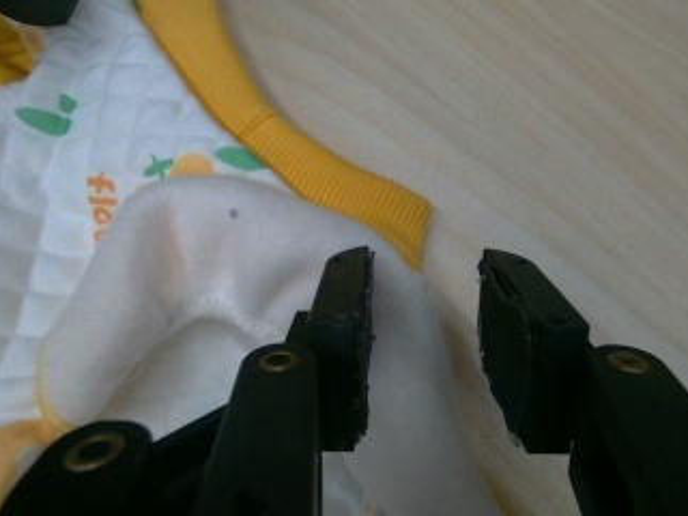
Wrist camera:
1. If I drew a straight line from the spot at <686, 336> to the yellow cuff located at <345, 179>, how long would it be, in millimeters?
103 millimeters
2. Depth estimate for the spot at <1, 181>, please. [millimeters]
126 millimeters
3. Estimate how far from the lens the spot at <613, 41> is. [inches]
5.7 inches
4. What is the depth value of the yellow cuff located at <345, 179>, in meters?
0.131 meters
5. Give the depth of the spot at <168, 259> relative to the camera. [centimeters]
9.7 centimeters
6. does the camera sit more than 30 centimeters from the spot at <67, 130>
No
